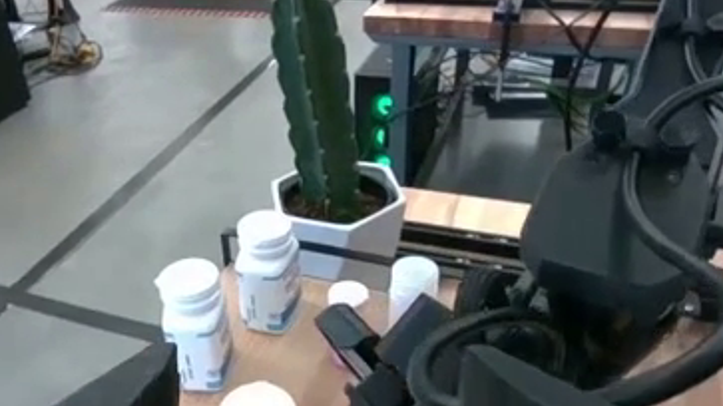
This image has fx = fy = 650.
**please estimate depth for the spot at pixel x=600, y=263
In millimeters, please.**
approximately 258 millimeters

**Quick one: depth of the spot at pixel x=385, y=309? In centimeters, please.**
approximately 49.2 centimeters

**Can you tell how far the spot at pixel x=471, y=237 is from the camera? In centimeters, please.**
approximately 82.2 centimeters

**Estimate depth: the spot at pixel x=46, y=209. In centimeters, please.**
approximately 250.7 centimeters

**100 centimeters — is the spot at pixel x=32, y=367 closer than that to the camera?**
no

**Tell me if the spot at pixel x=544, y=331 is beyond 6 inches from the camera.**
yes

